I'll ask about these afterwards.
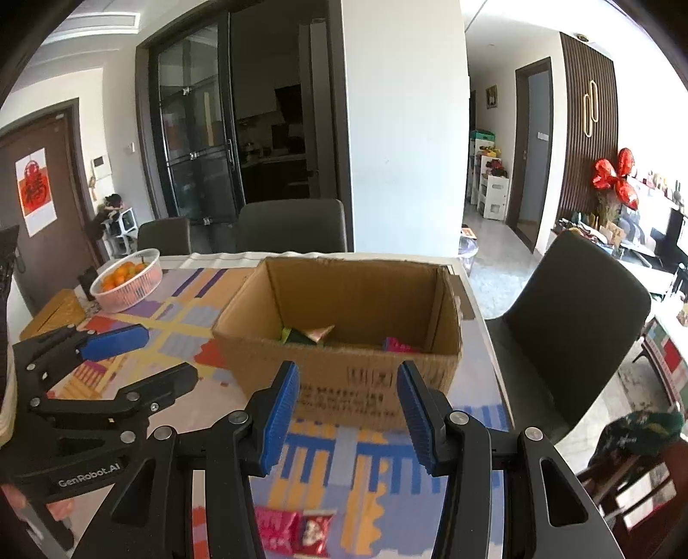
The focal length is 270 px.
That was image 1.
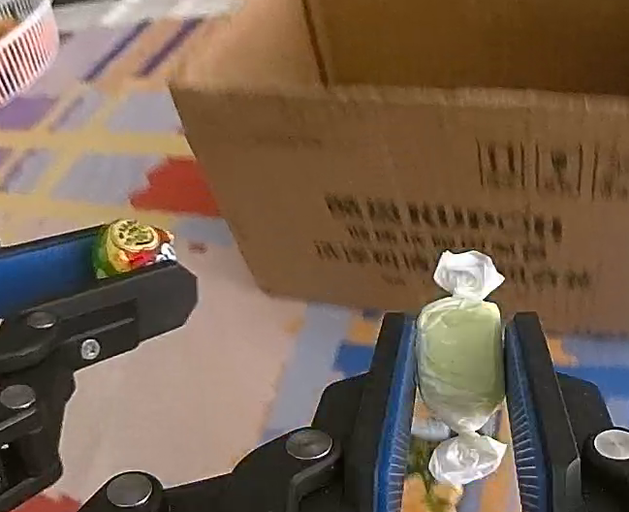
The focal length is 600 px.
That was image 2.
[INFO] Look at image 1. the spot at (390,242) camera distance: 1.445 m
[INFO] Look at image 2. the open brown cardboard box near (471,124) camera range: 0.199 m
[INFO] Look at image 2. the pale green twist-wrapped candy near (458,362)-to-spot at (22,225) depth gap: 0.359 m
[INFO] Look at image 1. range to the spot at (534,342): 0.606 m
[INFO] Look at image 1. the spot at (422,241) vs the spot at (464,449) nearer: the spot at (464,449)
